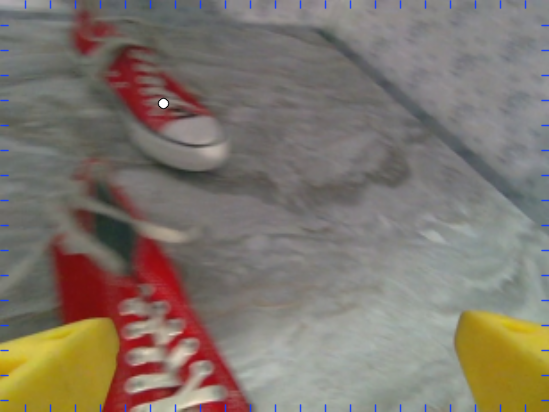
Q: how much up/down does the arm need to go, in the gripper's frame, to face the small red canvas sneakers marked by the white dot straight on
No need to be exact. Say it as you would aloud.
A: Up two centimetres.
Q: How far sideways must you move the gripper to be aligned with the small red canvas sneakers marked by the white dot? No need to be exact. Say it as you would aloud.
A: Left twelve centimetres.
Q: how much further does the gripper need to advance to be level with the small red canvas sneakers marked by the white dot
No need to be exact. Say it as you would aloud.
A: Twenty-nine centimetres.
